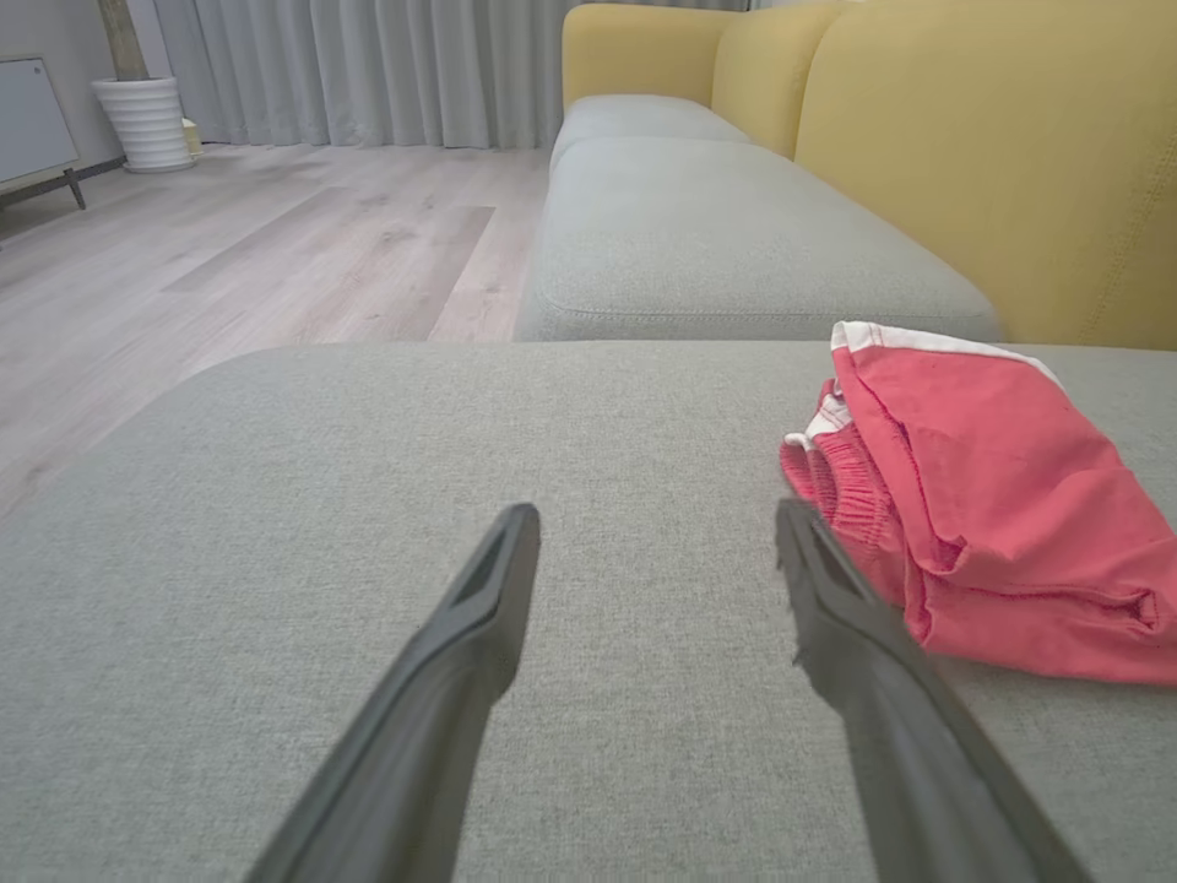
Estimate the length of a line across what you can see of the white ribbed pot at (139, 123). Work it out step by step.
Actual size: about 28.2 cm
Edge pixels: (115, 130), (181, 114)
Apparent size = sqrt((181 - 115)^2 + (130 - 114)^2) = 68 px
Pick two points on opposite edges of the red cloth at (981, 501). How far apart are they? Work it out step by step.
Actual size: about 19.1 cm
Edge pixels: (838, 325), (1127, 681)
Apparent size = sqrt((1127 - 838)^2 + (681 - 325)^2) = 459 px
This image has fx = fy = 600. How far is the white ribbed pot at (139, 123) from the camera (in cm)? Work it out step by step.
Depth = focal length * actual size / apparent size = 600 * 28.2 / 68 = 248.8 cm
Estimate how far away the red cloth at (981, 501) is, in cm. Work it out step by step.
Depth = focal length * actual size / apparent size = 600 * 19.1 / 459 = 25.0 cm
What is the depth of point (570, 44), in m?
2.474
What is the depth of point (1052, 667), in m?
0.214
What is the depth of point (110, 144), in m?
2.595
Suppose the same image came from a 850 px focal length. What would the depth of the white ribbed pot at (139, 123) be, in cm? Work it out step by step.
Depth = focal length * actual size / apparent size = 850 * 28.2 / 68 = 352.5 cm
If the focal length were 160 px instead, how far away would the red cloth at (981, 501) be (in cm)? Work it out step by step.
Depth = focal length * actual size / apparent size = 160 * 19.1 / 459 = 6.7 cm
